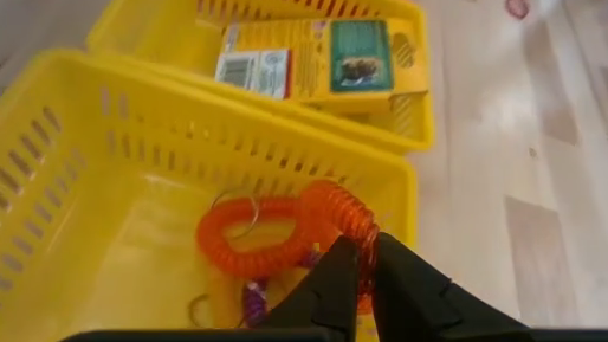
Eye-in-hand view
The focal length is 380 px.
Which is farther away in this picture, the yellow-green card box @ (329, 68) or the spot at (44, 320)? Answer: The yellow-green card box @ (329, 68)
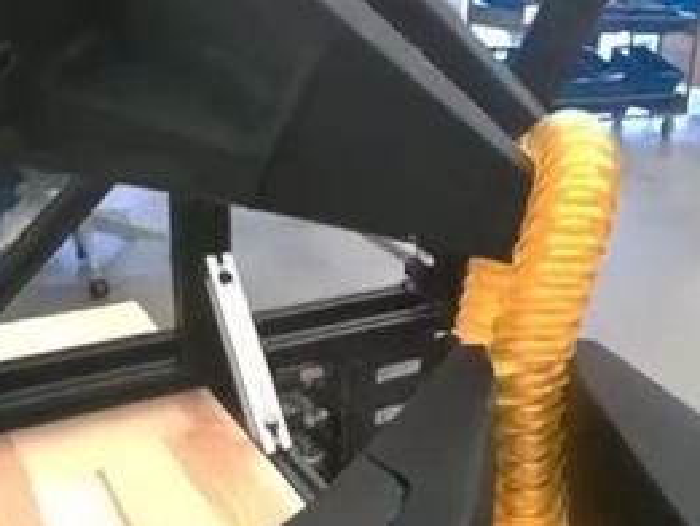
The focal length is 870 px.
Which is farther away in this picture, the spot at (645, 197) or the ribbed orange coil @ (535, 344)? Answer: The spot at (645, 197)
